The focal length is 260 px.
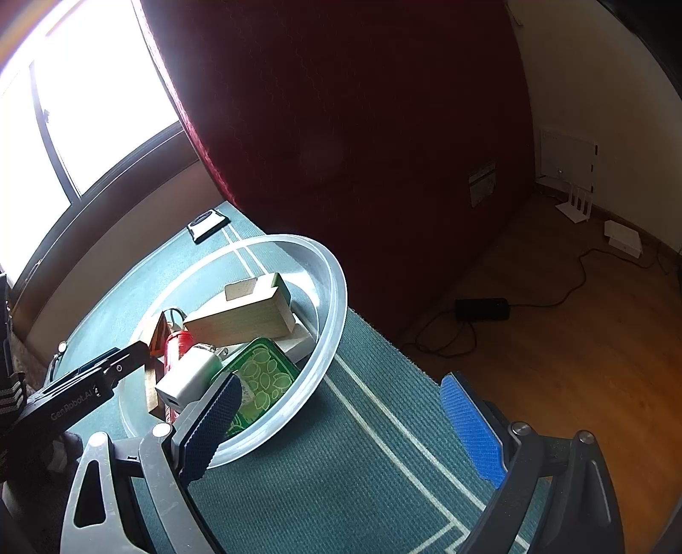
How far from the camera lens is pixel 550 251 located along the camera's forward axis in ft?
3.233

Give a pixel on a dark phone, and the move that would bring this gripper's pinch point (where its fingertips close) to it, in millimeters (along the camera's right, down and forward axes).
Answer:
[207, 224], offset (-266, -185, 321)

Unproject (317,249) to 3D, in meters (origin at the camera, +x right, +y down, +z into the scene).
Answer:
(-0.020, -0.040, 0.203)

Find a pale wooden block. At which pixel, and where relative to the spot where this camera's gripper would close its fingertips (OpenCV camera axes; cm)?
(243, 320), offset (-6.8, -2.3, 4.0)

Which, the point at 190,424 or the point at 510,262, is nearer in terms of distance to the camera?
the point at 190,424

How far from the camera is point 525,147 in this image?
1.036 m

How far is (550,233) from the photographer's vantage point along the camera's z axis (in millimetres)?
1063

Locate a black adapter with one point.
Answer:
(482, 309)

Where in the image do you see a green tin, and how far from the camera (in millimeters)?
(262,382), 142 millimeters

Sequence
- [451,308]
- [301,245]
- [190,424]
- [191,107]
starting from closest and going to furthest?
[190,424]
[301,245]
[191,107]
[451,308]

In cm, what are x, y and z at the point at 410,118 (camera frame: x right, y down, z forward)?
(19.5, -52.5, 60.9)

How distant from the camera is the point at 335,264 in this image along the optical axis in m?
0.189

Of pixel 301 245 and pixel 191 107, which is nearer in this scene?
pixel 301 245

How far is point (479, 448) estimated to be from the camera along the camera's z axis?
0.231 feet

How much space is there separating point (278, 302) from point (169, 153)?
2.355 feet

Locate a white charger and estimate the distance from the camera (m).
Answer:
(188, 377), 0.134 m

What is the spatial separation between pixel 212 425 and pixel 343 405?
8.5cm

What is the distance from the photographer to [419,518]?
92 mm

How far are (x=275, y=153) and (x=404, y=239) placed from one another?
1.513 feet

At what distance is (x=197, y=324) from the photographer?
0.180 m

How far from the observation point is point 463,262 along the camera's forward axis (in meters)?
1.021

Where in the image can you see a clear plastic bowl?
[337, 307]

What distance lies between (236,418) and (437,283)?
948 mm
